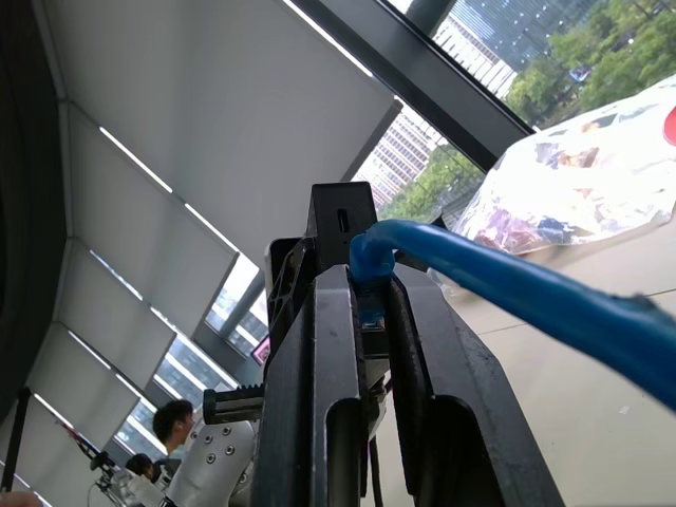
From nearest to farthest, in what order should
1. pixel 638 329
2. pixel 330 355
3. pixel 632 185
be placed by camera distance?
1. pixel 638 329
2. pixel 330 355
3. pixel 632 185

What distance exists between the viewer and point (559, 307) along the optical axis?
0.05 metres

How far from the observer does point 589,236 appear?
0.42m

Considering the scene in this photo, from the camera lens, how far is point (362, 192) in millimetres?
141

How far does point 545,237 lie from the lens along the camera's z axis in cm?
47.0

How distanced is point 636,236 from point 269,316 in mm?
352

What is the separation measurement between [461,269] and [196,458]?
0.26 m

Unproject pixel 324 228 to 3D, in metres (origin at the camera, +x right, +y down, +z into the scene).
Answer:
(-0.002, -0.008, 0.136)

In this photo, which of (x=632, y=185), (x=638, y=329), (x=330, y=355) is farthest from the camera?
(x=632, y=185)

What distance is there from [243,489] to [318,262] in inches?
7.98

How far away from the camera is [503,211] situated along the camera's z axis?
53.0 centimetres

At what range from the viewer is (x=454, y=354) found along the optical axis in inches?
2.57

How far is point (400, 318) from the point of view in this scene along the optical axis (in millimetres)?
75

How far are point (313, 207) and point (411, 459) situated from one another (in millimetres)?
91

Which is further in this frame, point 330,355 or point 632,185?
point 632,185

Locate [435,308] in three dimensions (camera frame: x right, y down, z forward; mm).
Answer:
(18, 10, 74)

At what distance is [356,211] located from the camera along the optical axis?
5.47 inches

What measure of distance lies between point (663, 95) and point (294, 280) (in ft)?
1.50

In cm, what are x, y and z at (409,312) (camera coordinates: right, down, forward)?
(1.4, 1.1, 7.4)

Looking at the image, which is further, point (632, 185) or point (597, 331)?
point (632, 185)

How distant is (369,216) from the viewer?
13.9cm

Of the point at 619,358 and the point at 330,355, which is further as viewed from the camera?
the point at 330,355
